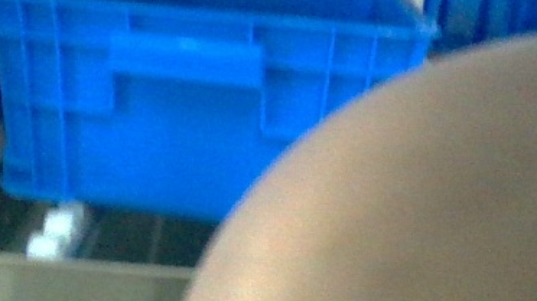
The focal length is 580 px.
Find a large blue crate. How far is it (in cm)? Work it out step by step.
Pixel: (160, 78)
Edge pixels: (4, 107), (423, 57)
Apparent span = sqrt((423 - 4)**2 + (107 - 57)**2) = 422 px
Physical span ~ 30.5 cm
Depth = focal length * physical span / apparent span = 580 * 30.5 / 422 = 41.9 cm
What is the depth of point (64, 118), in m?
0.438
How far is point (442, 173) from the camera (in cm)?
6.8
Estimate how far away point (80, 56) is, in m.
0.419
